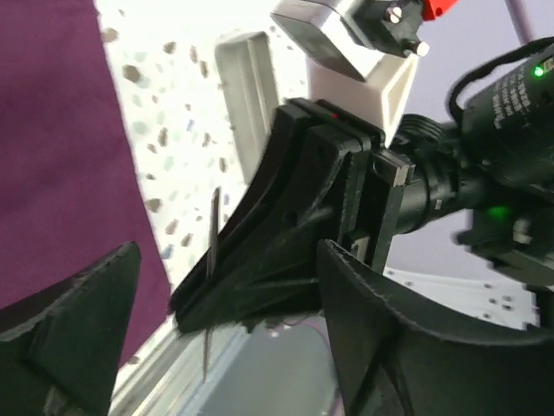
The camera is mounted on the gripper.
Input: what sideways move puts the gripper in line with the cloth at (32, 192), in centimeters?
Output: left: 14.7
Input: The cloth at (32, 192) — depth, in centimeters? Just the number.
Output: 27.6
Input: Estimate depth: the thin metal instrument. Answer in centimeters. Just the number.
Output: 19.0
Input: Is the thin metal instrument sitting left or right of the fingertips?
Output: left
